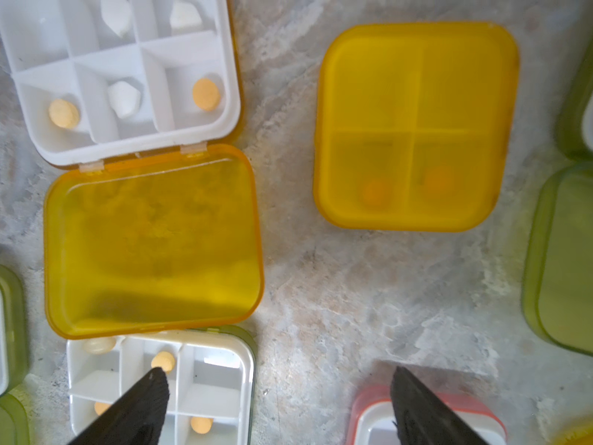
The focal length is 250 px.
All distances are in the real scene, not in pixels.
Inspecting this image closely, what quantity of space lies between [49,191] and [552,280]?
22.3cm

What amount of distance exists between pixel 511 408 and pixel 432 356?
0.049 meters

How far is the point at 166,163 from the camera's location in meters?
0.115

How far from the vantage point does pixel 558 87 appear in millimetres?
121

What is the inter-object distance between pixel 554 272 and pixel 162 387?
157 mm

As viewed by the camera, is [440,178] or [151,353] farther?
[151,353]

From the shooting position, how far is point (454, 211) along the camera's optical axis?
0.108 metres

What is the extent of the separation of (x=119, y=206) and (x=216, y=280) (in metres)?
0.058

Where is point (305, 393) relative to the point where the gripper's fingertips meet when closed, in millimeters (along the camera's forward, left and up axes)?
(41, -13, -32)

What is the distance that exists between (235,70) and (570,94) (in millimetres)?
143

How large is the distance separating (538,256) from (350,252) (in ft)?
0.246

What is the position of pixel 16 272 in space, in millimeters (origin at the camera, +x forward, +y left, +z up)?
(125, 156, -26)

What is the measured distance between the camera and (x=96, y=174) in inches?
4.37

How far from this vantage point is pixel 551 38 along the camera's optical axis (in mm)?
120

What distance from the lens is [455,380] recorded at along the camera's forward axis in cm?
13.6

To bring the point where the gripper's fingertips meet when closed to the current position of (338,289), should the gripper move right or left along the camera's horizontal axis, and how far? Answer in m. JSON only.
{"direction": "right", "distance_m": 0.029}

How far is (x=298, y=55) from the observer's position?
0.121 metres

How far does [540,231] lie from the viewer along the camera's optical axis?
0.115 metres

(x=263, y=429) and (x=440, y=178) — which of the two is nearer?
(x=440, y=178)

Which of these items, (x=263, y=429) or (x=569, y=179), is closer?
(x=569, y=179)

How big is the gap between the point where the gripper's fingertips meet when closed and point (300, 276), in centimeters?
4.8

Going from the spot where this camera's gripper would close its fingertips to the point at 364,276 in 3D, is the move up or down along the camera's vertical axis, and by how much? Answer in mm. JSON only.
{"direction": "up", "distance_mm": 30}

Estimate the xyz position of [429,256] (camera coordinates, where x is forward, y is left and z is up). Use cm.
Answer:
(12.9, -6.5, -1.6)

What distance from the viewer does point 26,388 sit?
0.132 m

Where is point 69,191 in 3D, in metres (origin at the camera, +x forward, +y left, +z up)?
(0.113, 0.111, 0.014)
